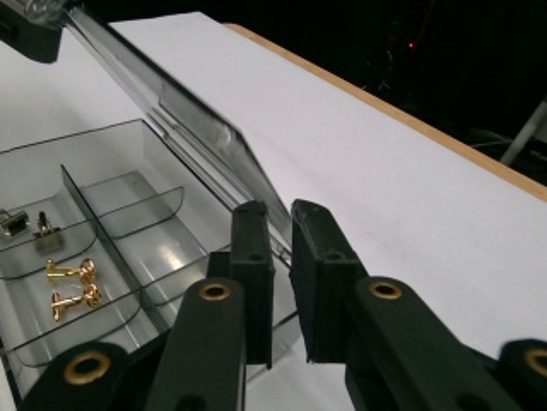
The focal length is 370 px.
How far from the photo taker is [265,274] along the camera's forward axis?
0.07m

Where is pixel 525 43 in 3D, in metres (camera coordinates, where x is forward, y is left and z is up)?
(1.466, -0.948, 0.610)

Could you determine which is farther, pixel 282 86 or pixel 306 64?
pixel 306 64

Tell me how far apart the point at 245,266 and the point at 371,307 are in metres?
0.03

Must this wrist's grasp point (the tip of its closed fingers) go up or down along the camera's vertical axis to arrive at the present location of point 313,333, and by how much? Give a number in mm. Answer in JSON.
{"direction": "down", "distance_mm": 19}

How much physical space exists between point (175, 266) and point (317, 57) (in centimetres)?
185.2

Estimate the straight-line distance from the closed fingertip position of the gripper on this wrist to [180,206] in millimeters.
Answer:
154

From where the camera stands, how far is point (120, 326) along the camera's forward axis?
187 mm

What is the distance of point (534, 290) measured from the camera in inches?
10.58

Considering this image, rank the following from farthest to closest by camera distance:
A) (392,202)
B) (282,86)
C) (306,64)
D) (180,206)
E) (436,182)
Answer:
1. (306,64)
2. (282,86)
3. (436,182)
4. (392,202)
5. (180,206)

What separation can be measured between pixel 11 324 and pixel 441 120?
1.82m

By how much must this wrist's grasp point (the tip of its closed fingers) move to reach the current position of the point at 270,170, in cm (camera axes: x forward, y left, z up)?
(20.6, 0.3, 3.9)

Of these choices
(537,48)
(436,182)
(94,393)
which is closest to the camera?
(94,393)

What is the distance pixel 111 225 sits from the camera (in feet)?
0.72

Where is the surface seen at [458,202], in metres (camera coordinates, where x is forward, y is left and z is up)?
(0.331, -0.159, 0.002)

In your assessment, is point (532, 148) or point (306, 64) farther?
point (532, 148)

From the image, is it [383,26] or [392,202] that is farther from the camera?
[383,26]

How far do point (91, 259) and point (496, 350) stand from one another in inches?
9.46

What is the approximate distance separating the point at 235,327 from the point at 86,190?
239 mm

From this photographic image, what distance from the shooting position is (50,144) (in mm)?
224

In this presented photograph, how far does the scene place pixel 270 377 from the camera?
187 mm

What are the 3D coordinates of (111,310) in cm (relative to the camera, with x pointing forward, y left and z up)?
(19.3, 8.7, -5.7)

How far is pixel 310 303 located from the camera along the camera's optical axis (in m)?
0.08

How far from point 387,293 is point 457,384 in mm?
23

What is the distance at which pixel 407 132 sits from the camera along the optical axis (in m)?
0.41

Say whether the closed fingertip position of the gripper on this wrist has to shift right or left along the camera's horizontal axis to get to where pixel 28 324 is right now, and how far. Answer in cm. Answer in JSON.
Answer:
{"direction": "left", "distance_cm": 12.7}

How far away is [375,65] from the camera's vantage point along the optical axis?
6.141ft
